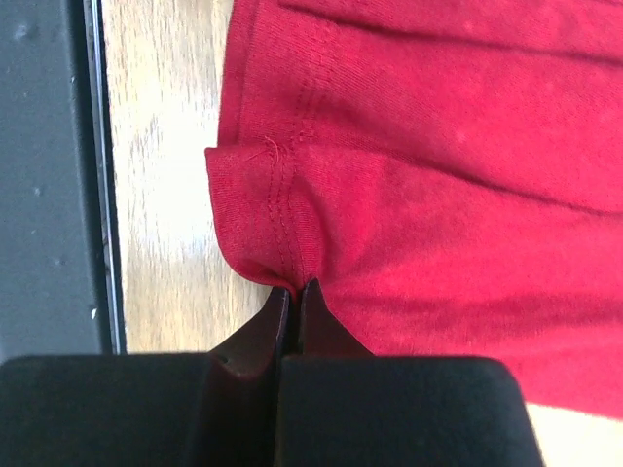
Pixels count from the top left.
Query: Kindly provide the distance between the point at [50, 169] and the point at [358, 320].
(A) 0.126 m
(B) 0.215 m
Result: A
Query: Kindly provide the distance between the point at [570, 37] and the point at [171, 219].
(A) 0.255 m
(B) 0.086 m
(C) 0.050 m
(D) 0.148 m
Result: D
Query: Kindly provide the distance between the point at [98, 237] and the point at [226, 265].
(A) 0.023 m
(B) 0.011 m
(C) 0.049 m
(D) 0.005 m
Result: C
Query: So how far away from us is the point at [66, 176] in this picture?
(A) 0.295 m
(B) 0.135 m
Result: B
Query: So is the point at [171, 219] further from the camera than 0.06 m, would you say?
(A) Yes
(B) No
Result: A
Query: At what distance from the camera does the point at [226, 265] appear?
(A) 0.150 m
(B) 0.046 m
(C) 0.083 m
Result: A
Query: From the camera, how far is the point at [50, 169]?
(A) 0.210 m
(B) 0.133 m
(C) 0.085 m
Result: B
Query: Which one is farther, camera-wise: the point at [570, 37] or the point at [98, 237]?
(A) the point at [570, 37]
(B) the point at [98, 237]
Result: B
